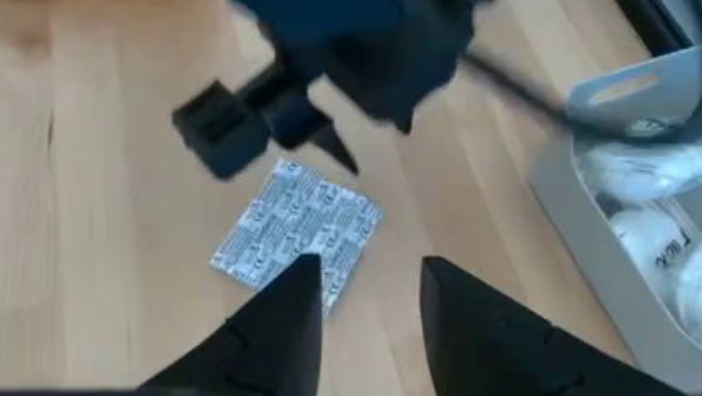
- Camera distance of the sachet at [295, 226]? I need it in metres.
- 0.362 metres
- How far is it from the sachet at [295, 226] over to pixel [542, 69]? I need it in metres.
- 0.243 metres
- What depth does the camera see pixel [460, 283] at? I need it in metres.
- 0.092 metres
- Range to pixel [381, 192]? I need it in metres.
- 0.381 metres
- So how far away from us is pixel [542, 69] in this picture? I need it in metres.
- 0.446 metres
